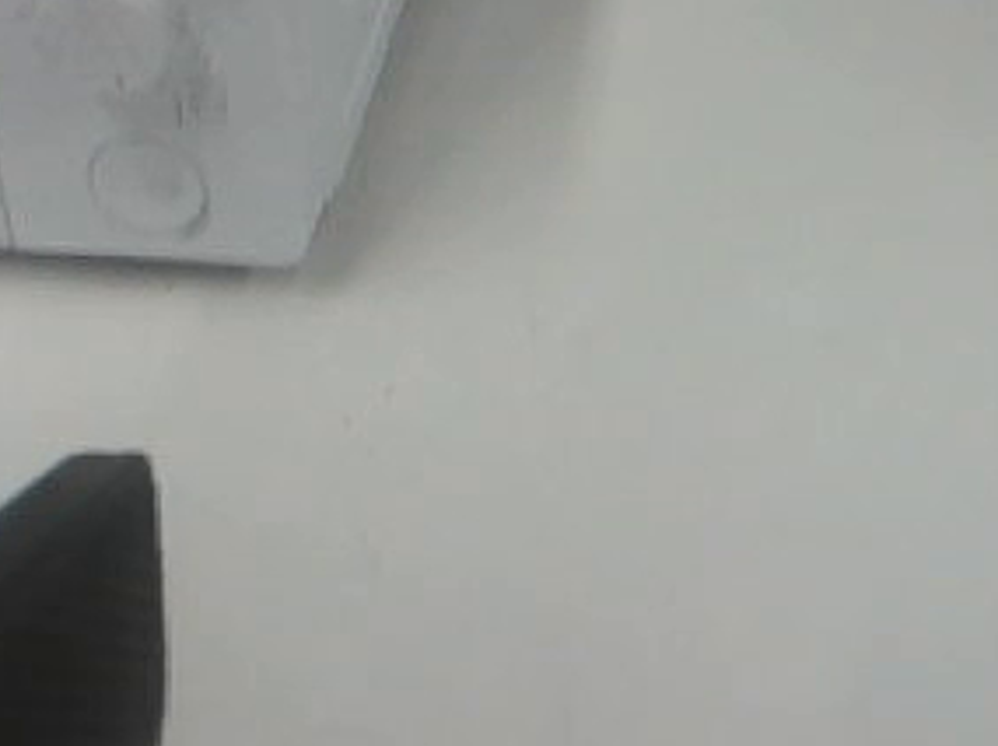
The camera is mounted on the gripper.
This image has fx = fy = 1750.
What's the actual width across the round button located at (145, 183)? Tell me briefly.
I'd put it at 3.5 cm.

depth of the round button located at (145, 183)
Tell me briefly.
It's about 53.5 cm away.

